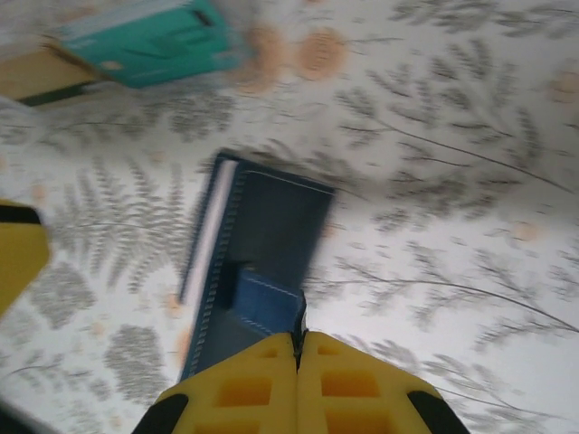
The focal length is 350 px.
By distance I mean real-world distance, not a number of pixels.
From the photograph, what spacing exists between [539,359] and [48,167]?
1.150ft

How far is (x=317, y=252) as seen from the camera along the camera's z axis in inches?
7.98

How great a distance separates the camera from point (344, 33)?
192 mm

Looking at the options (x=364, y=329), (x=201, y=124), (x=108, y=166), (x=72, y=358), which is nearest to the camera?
(x=364, y=329)

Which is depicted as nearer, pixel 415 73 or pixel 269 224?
pixel 415 73

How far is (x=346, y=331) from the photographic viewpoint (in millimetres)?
199

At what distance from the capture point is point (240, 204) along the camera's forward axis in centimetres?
21.4

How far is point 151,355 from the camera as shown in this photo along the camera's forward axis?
0.251 m

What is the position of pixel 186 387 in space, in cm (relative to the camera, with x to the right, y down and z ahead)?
(-1.9, 3.1, 6.4)

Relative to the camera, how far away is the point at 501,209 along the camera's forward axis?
0.553ft

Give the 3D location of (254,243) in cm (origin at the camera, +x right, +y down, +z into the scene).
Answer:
(-2.2, 1.6, 21.0)

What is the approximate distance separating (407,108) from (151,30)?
0.453 feet

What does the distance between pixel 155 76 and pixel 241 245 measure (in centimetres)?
12.1

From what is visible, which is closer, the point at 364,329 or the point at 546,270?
the point at 546,270

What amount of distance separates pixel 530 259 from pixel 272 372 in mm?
151

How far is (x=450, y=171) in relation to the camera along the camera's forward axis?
0.176 metres

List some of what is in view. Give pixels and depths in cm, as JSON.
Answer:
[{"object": "card holder", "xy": [262, 235], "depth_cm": 20.8}]

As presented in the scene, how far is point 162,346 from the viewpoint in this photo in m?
0.247
